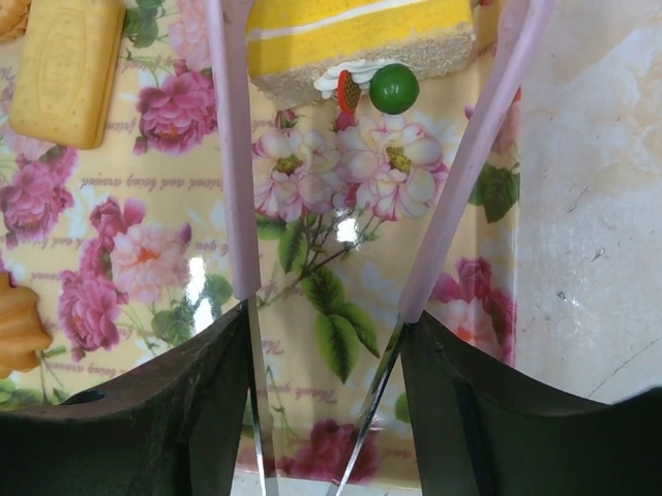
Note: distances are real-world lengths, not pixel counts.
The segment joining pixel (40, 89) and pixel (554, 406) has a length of 19.2 centimetres.
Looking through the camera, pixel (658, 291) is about 14.0 centimetres away.
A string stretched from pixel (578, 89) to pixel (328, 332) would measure 11.6 centimetres.
